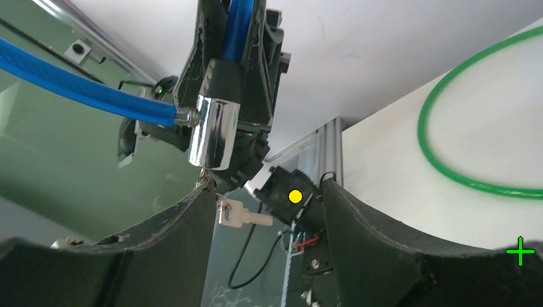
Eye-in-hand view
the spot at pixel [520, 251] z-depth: 3.6cm
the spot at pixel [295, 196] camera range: 44.9cm
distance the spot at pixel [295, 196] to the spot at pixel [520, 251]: 41.8cm
